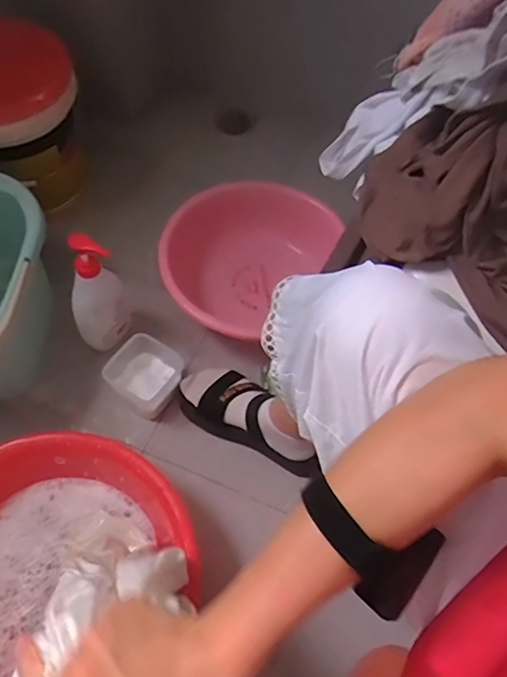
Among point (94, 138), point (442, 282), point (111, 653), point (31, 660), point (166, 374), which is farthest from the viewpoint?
point (94, 138)

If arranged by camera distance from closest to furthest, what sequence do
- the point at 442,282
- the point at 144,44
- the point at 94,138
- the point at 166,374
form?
the point at 442,282 < the point at 166,374 < the point at 144,44 < the point at 94,138

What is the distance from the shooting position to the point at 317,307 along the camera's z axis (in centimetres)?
42.5

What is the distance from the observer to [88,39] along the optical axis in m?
1.250

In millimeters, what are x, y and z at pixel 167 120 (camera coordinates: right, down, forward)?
(-228, -575, 1388)

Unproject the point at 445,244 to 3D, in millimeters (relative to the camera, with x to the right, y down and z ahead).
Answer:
(180, -88, 494)

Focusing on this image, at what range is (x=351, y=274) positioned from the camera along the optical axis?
41.4cm

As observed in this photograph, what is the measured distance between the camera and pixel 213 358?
2.994 ft

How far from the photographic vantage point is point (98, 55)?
1279 millimetres

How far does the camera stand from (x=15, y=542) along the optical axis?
702mm

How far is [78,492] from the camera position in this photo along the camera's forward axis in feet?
2.460

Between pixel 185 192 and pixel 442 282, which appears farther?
pixel 185 192

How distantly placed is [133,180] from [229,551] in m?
1.156

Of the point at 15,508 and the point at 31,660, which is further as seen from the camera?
the point at 15,508

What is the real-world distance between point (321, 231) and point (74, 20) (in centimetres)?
79.0

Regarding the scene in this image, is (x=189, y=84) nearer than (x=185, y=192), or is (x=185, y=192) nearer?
(x=189, y=84)

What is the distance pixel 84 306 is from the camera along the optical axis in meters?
0.814

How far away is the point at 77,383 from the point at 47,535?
257 millimetres

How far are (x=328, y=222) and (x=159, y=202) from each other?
29.60 inches

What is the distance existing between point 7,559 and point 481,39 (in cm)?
80.8

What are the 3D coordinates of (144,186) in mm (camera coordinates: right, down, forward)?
(-324, -449, 1549)

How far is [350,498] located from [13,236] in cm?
79.3

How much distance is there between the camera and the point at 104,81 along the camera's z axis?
1320 millimetres
